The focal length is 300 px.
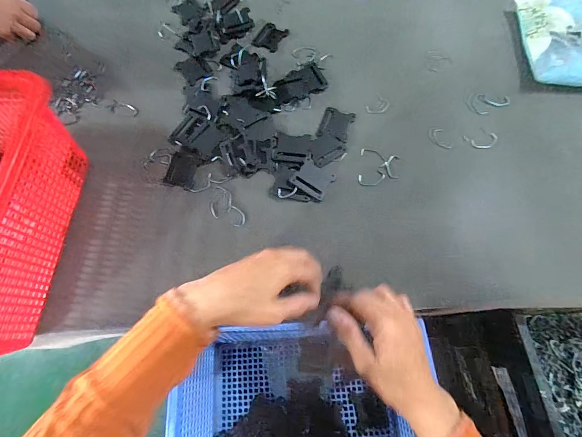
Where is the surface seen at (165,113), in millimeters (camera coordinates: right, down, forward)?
(-188, -157, 452)

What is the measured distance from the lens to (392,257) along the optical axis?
1.194 feet

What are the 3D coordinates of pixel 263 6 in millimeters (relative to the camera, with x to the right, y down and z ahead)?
(-48, -363, 519)

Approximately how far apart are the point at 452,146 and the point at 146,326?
41.9 centimetres

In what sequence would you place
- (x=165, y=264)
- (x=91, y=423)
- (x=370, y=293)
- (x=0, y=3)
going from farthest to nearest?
(x=0, y=3), (x=165, y=264), (x=370, y=293), (x=91, y=423)

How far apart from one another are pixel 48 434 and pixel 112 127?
1.243 feet

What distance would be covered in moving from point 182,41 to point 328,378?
578mm

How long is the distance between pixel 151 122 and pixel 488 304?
50.4 cm

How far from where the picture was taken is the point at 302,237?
372mm

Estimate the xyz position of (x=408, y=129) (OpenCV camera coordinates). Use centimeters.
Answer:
(16.3, -12.3, 42.1)

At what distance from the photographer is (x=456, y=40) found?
0.479 m

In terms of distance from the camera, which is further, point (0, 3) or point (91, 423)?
point (0, 3)

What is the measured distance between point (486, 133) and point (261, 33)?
37.8 centimetres

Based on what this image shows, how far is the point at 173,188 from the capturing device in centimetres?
41.0

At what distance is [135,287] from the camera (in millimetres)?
367

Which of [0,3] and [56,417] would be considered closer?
[56,417]

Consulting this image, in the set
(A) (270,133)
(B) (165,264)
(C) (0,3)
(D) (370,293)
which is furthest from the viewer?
(C) (0,3)

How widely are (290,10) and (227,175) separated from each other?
32.9 centimetres

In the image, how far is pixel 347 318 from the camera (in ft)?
0.969

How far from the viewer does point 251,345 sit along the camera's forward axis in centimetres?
44.2

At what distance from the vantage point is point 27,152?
31.0 cm

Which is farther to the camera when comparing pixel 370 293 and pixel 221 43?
pixel 221 43

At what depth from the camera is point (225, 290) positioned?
258 millimetres
